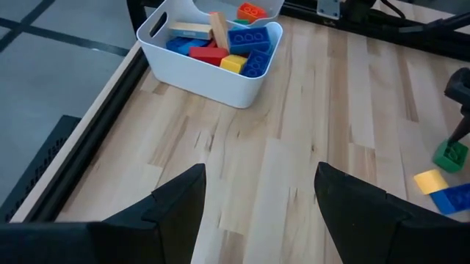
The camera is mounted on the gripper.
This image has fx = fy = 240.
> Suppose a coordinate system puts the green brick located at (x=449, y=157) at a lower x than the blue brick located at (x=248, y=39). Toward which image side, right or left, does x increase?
left
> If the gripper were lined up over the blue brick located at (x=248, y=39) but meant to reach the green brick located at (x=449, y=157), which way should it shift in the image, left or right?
right
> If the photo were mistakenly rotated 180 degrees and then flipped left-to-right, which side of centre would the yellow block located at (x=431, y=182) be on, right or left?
right
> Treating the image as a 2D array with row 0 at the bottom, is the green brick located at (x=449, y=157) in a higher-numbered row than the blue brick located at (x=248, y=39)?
no
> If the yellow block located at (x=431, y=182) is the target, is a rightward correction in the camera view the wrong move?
no
